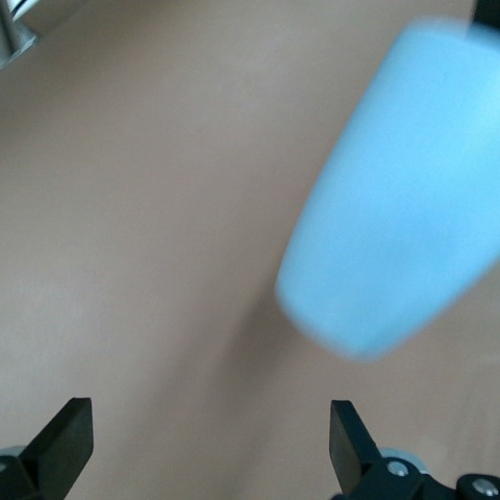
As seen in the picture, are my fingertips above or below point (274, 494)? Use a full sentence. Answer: The fingertips appear above point (274, 494) in the picture.
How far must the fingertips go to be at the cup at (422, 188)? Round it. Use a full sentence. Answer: The separation between the fingertips and the cup at (422, 188) measures 13cm.
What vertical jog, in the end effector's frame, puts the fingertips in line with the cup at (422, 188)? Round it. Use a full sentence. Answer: The TCP, moving up or down in gripper coordinates to center on the cup at (422, 188), needs to go 9cm up.
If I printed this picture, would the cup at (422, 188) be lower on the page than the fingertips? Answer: No.
